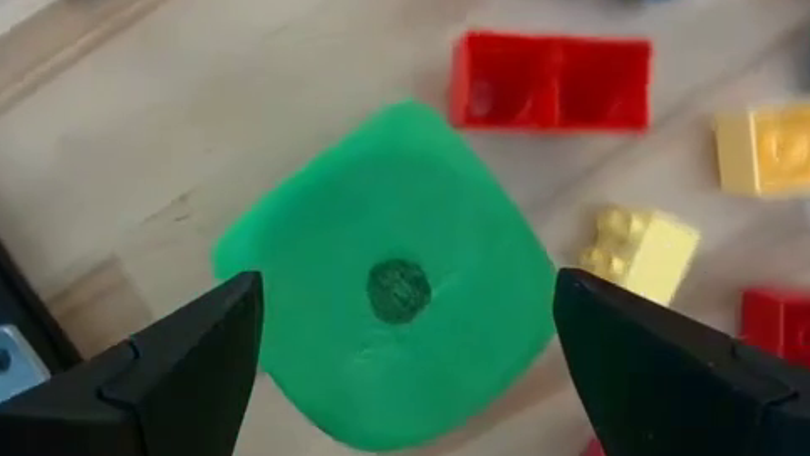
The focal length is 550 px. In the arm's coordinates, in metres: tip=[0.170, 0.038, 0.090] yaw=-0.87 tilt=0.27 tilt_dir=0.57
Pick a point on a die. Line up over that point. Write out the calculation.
Die: pixel (393, 292)
Where the gripper would land: (399, 263)
Offset right in the picture ≈ -0.001 m
Offset up in the picture ≈ -0.008 m
Picture right, in the arm's axes = (cos(yaw), sin(yaw)) = (cos(-0.87), sin(-0.87)) = (0.645, -0.764)
Picture up, in the arm's axes = (-sin(yaw), cos(yaw)) = (0.764, 0.645)
Move = offset right * picture right + offset up * picture up = -0.001 * (0.645, -0.764) + (-0.008) * (0.764, 0.645) = (-0.007, -0.004) m
New position = tip + move = (0.170, 0.038) + (-0.007, -0.004) = (0.163, 0.034) m
Length of the move = sqrt((-0.007)^2 + (-0.004)^2) = 0.008 m
Lined up before moving (within 0.02 m)? 0.008 < 0.02, so yes
